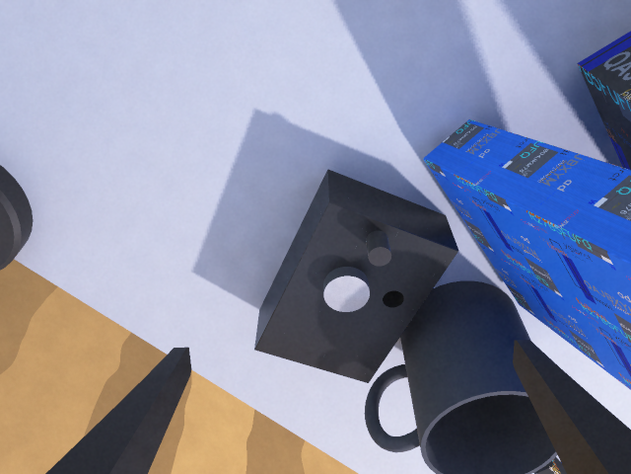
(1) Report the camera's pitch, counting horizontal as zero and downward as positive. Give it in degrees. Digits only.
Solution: 57
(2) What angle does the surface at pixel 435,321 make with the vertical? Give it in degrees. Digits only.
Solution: 0
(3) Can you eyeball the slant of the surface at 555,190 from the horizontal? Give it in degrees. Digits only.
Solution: 90
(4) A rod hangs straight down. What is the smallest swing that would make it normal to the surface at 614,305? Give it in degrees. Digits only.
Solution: 70
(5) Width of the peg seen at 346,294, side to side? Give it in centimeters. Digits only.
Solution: 3
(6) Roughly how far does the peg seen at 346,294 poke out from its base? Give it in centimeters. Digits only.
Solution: 1
